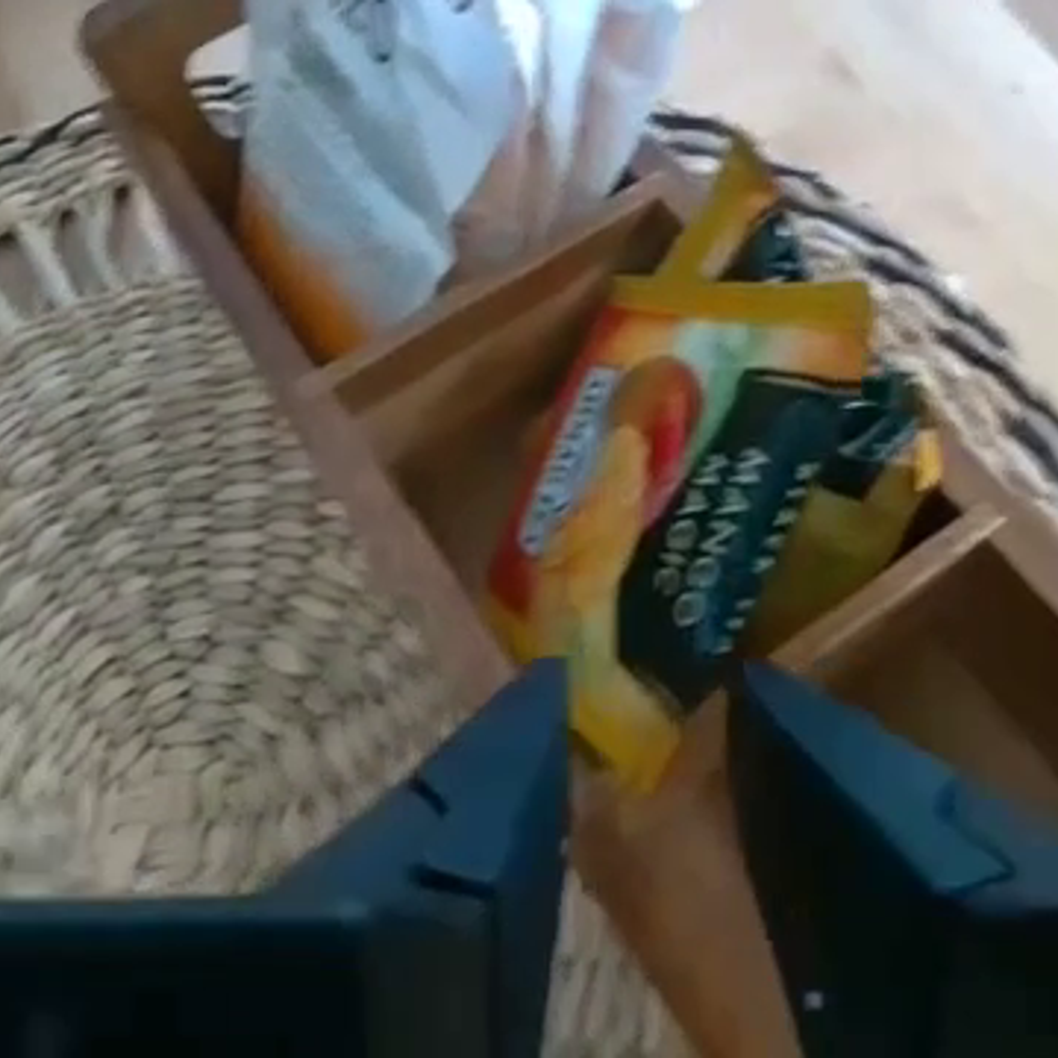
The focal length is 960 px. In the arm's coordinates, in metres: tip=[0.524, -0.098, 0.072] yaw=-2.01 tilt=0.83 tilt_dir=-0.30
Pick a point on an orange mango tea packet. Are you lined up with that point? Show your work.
Orange mango tea packet: at (659, 501)
Spot straight below the gripper: (676, 723)
Error right in the picture ≈ -0.001 m
Error up in the picture ≈ 0.030 m
Picture right, in the arm's axes = (cos(yaw), sin(yaw)) = (cos(-2.01), sin(-2.01)) = (-0.425, -0.905)
Picture up, in the arm's axes = (-sin(yaw), cos(yaw)) = (0.905, -0.425)
Move = error right × picture right + error up × picture up = -0.001 × (-0.425, -0.905) + 0.030 × (0.905, -0.425) = (0.028, -0.012) m
Target = tip + move = (0.524, -0.098) + (0.028, -0.012) = (0.552, -0.110) m
Length of the move = √(0.028² + (-0.012)²) = 0.030 m
Lined up (within 0.02 m)? 0.030 ≥ 0.02, so no
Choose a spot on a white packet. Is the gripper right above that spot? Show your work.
White packet: at (386, 133)
Spot straight below the gripper: (676, 723)
Error right in the picture ≈ -0.042 m
Error up in the picture ≈ 0.095 m
Picture right, in the arm's axes = (cos(yaw), sin(yaw)) = (cos(-2.01), sin(-2.01)) = (-0.425, -0.905)
Picture up, in the arm's axes = (-sin(yaw), cos(yaw)) = (0.905, -0.425)
Move = error right × picture right + error up × picture up = -0.042 × (-0.425, -0.905) + 0.095 × (0.905, -0.425) = (0.104, -0.002) m
Target = tip + move = (0.524, -0.098) + (0.104, -0.002) = (0.628, -0.100) m
Length of the move = √(0.104² + (-0.002)²) = 0.104 m
Lined up (within 0.02 m)? 0.104 ≥ 0.02, so no
